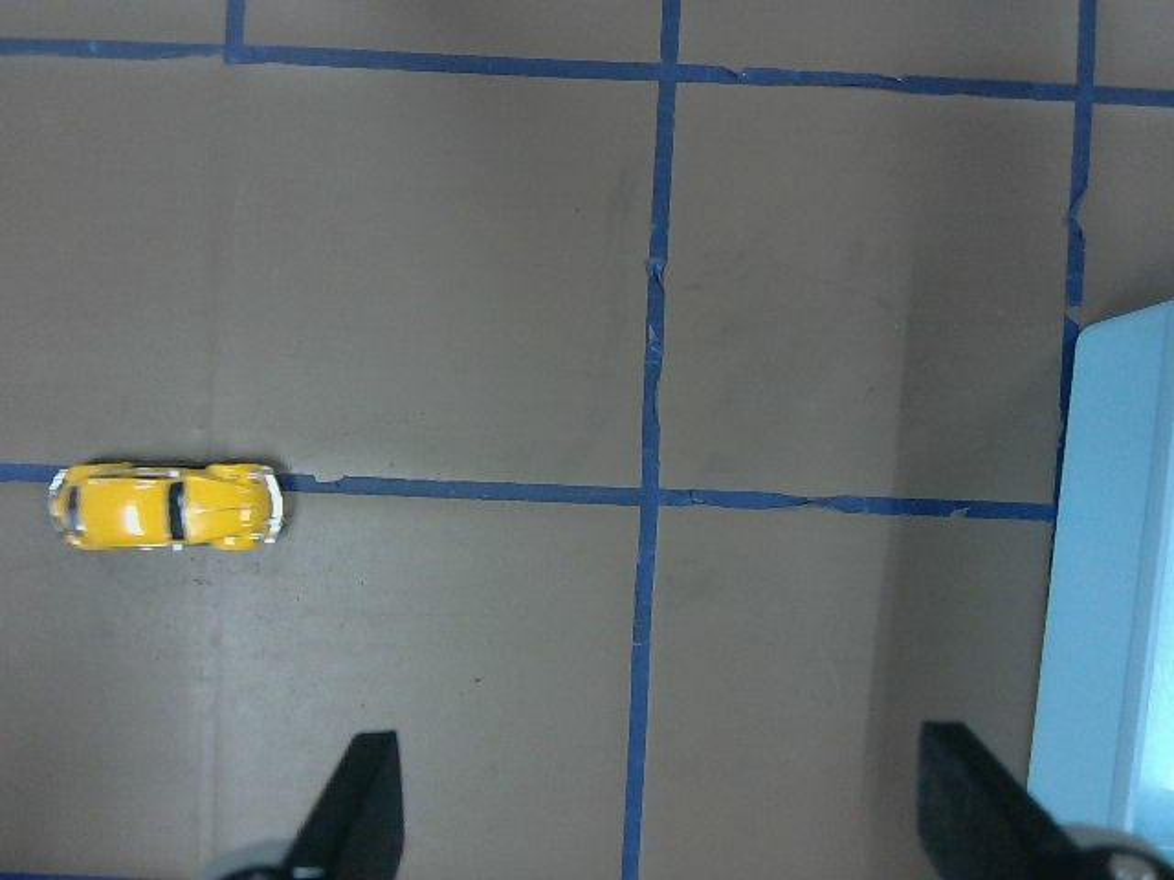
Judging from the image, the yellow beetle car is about 5.1 inches long.
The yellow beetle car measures 1.7 inches across.
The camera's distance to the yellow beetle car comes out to 17.9 inches.
